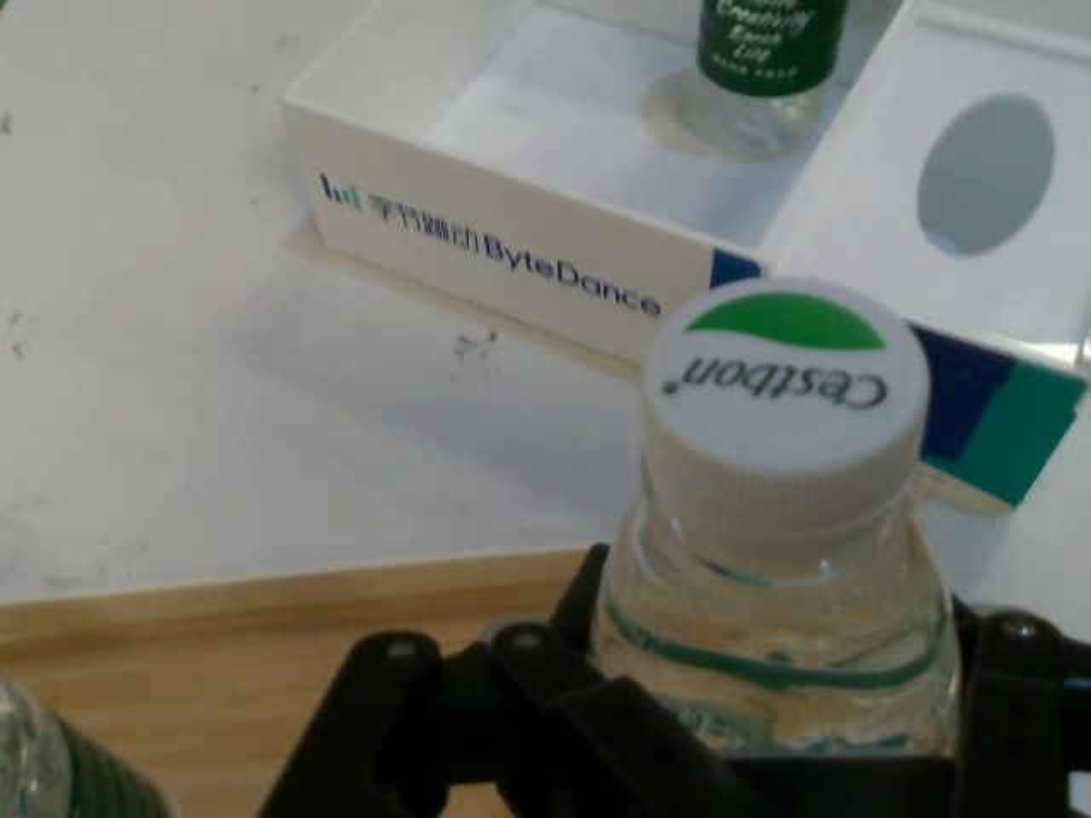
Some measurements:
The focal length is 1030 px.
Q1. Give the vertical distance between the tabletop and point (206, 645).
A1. about 0 millimeters

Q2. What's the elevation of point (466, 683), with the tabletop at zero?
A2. about 194 millimeters

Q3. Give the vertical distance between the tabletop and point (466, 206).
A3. about 58 millimeters

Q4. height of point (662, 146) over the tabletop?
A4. about 0 millimeters

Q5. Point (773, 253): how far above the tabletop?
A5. about 77 millimeters

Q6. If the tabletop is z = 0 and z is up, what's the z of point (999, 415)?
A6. about 46 millimeters

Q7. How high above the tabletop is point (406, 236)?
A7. about 28 millimeters

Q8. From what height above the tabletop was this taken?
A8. about 327 millimeters

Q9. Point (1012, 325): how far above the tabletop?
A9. about 71 millimeters

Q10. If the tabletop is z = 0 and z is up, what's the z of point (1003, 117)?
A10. about 73 millimeters

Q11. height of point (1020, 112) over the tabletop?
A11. about 73 millimeters

